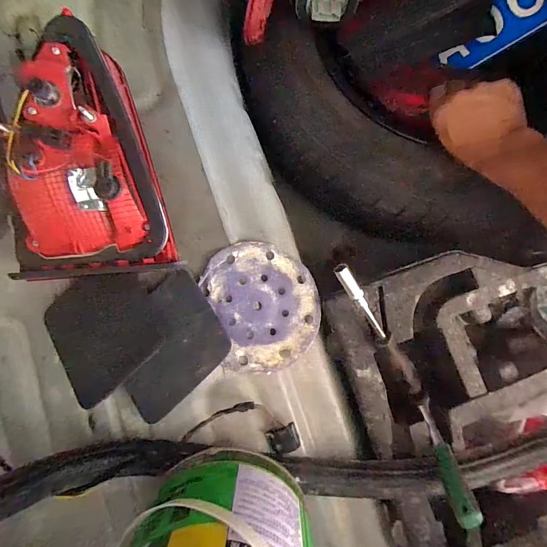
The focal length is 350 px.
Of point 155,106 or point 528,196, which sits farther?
point 155,106

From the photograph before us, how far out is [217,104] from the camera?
0.419 meters

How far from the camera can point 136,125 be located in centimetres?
39.5

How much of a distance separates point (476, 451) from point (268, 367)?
23.4 centimetres

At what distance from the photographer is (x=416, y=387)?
394 millimetres

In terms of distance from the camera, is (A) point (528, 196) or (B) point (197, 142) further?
(B) point (197, 142)

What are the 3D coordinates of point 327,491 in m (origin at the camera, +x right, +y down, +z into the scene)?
(0.053, 0.211, 0.354)

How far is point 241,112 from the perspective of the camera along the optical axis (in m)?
0.433

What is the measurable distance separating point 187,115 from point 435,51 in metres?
0.433

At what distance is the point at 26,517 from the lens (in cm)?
36.9

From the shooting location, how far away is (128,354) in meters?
0.374

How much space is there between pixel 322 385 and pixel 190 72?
1.332 ft

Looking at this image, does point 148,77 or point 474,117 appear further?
point 148,77

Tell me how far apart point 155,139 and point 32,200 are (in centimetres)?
14.1

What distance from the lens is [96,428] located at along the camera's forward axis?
38.9 centimetres

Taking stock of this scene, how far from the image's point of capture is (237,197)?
40.6 cm

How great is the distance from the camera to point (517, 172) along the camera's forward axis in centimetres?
31.3

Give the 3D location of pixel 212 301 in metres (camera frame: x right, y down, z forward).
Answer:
(-0.066, 0.029, 0.382)

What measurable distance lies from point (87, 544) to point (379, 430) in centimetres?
35.6

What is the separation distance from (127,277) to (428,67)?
1.855 ft

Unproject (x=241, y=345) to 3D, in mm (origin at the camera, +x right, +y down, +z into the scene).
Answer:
(-34, 76, 382)
